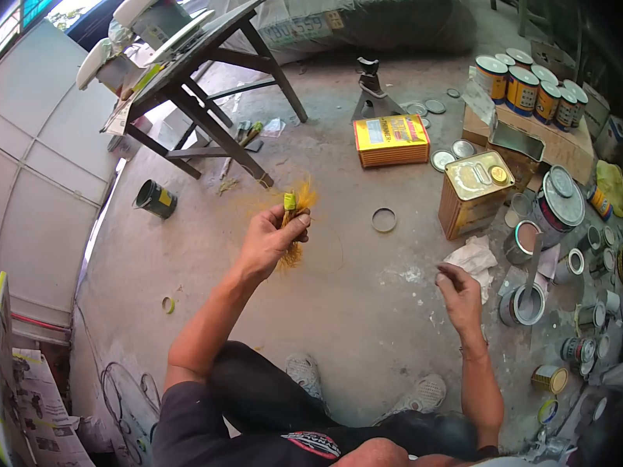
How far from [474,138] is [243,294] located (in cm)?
85.3

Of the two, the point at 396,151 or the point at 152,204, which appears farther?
the point at 152,204

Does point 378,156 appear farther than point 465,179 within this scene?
Yes

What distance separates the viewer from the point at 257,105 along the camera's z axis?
1.262 metres

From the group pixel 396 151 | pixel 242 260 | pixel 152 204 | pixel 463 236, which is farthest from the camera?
pixel 152 204

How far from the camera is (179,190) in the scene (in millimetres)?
1278

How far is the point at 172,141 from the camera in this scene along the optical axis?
4.033 feet

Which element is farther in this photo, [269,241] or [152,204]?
[152,204]

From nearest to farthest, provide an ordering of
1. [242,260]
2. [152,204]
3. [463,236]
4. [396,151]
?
[242,260]
[463,236]
[396,151]
[152,204]

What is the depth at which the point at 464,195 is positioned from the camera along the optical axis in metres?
0.434

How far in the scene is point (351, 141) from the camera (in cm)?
90.5

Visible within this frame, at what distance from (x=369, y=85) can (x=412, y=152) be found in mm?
292

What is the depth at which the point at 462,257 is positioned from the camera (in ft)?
1.790

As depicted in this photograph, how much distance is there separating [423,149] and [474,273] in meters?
0.418

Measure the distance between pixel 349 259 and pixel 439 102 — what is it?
798 mm

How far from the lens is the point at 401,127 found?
72.5 cm

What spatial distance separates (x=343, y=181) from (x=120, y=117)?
31.55 inches

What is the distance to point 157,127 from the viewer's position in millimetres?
2147

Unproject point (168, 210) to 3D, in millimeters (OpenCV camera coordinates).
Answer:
(-809, -136, 1178)

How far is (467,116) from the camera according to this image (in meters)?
0.588

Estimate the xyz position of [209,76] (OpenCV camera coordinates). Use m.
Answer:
(-0.993, -1.599, 1.862)

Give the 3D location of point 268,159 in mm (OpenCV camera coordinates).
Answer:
(-189, -337, 1033)

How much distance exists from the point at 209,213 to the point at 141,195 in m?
0.488
